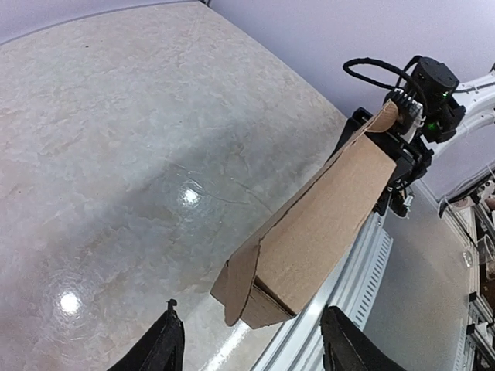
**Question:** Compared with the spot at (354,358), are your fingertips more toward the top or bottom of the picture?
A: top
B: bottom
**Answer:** A

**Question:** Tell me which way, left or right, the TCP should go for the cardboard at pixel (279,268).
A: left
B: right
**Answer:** B

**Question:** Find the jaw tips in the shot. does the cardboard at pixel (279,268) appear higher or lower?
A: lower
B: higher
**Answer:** B

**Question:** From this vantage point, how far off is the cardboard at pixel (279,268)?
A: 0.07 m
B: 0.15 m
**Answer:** B

